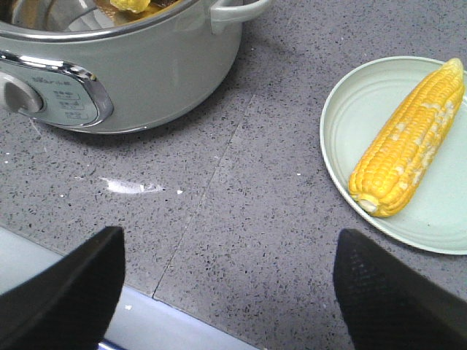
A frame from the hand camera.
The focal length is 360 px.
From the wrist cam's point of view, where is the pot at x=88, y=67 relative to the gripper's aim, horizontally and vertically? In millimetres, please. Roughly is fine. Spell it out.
ninety-eight millimetres to the left / forty-five millimetres up
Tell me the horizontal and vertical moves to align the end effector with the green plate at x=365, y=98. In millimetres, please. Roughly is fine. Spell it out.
one hundred thirty-one millimetres to the right / four millimetres up
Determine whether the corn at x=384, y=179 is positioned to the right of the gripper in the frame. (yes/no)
yes
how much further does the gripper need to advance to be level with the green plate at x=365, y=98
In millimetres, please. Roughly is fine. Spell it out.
two hundred fifty-eight millimetres
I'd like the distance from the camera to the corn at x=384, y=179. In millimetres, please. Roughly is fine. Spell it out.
two hundred eighty-two millimetres
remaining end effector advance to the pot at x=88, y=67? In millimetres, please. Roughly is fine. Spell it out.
one hundred fifty millimetres
